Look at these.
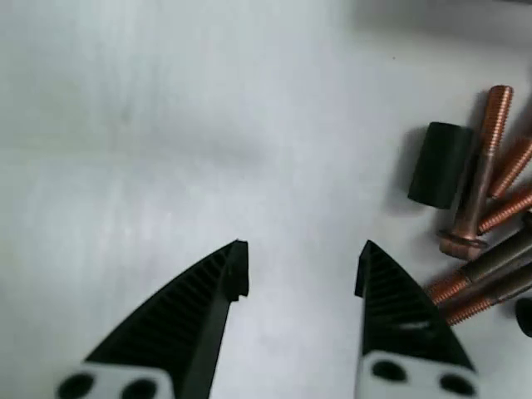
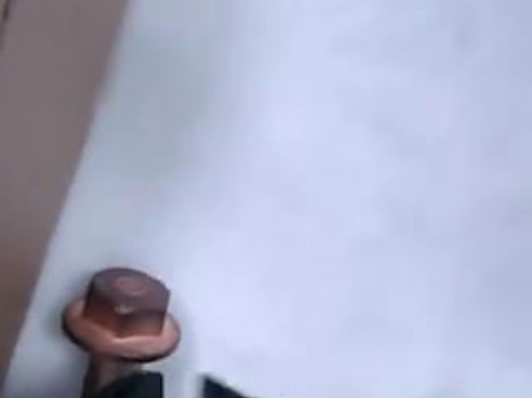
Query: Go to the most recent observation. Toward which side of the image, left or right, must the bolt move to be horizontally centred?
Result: right
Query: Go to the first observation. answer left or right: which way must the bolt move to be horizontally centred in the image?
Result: left
